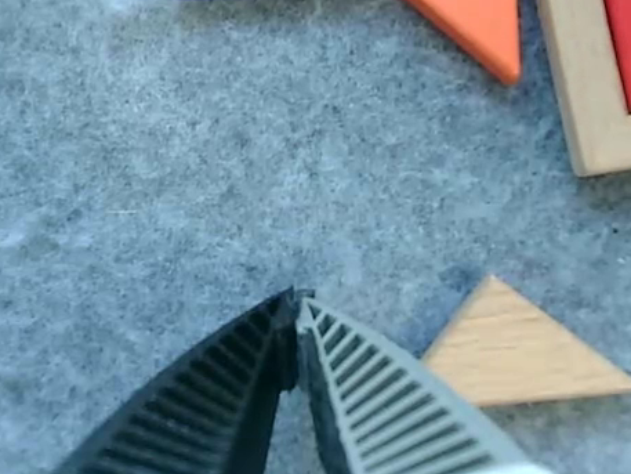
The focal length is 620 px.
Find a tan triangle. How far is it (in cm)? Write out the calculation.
Pixel: (500, 351)
Edge pixels: (511, 403), (566, 329)
Size in the image = sqrt((566 - 511)^2 + (403 - 329)^2) = 92 px
Actual size: about 1.7 cm
Depth = focal length * actual size / size in the image = 620 * 1.7 / 92 = 11.5 cm
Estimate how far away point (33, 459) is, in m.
0.133
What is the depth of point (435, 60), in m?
0.127
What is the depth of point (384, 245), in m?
0.126
